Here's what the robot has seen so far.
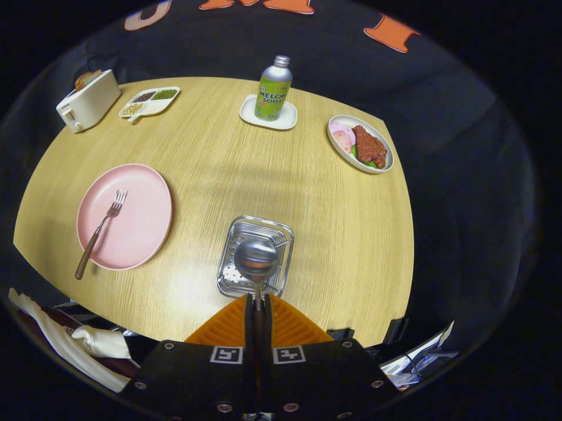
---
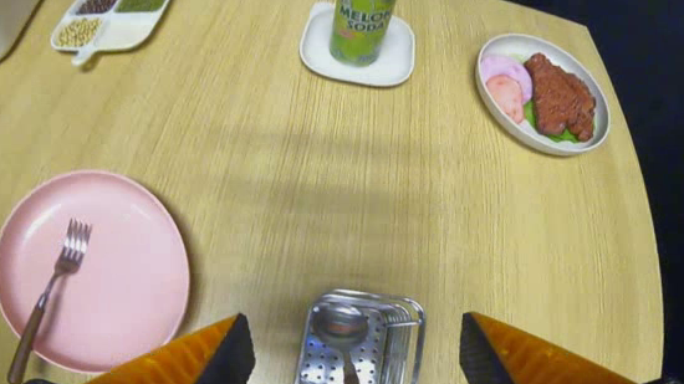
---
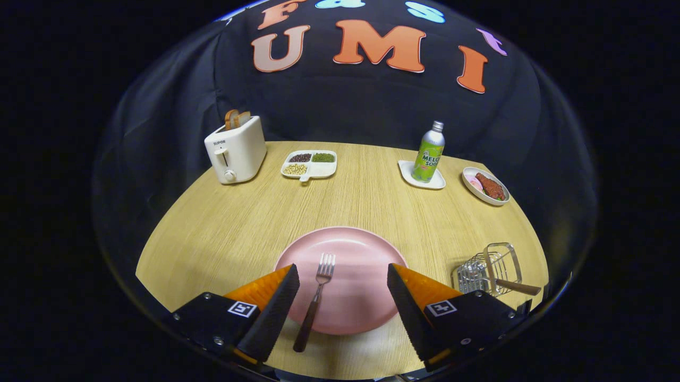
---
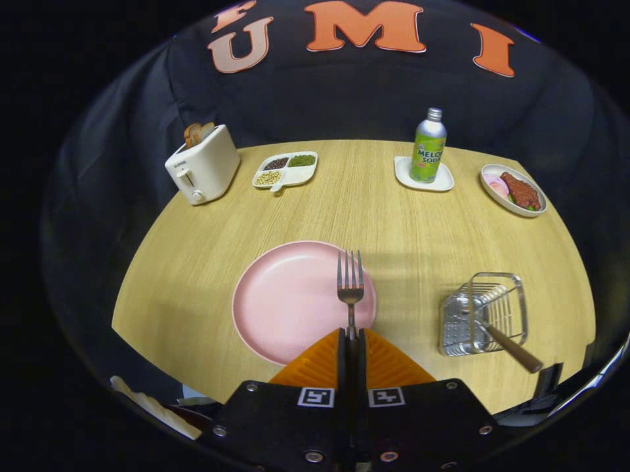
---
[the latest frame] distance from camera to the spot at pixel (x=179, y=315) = 0.301 meters
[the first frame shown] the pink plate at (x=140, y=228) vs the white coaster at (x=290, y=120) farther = the white coaster
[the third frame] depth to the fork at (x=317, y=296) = 0.205 meters
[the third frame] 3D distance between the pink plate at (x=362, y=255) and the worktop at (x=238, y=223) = 0.260 meters
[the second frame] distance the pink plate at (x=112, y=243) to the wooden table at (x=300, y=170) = 0.195 meters
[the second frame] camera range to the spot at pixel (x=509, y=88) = 0.443 meters
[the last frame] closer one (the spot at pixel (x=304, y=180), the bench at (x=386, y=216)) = the bench at (x=386, y=216)
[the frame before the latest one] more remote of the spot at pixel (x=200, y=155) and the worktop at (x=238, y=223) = the spot at pixel (x=200, y=155)
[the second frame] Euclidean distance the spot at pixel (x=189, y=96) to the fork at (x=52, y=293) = 0.275 meters
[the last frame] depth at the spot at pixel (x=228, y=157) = 0.532 meters
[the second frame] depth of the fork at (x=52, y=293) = 0.290 meters
